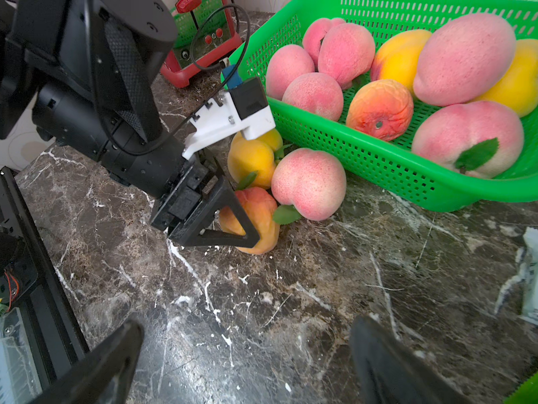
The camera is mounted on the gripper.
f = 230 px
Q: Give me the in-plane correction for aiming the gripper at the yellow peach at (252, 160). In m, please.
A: The offset is 0.002 m right and 0.004 m up.
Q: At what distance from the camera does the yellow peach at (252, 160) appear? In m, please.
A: Looks like 0.277 m.
